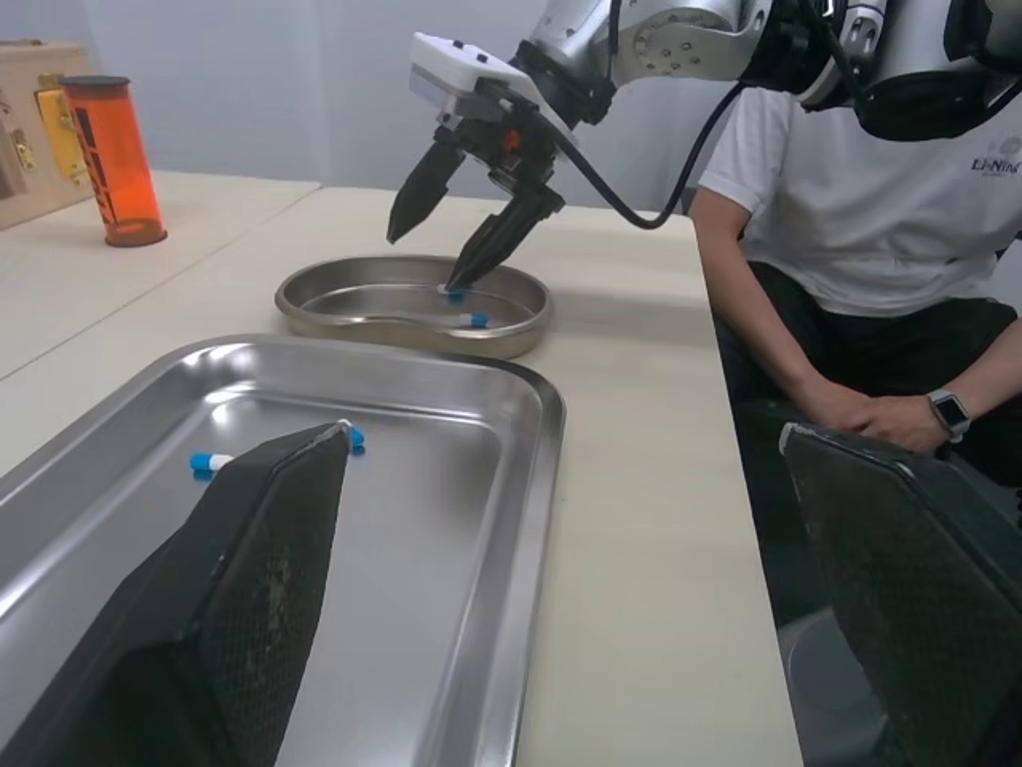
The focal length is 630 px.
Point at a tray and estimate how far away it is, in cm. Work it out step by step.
Position in the image: (374, 299)
Edge pixels: (282, 285), (549, 318)
Size in pixels = sqrt((549 - 282)^2 + (318 - 285)^2) = 269 px
True size: about 17.7 cm
Depth = focal length * true size / size in pixels = 630 * 17.7 / 269 = 41.5 cm
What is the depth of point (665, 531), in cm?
26.6
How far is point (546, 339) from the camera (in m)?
0.40
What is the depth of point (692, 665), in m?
0.21
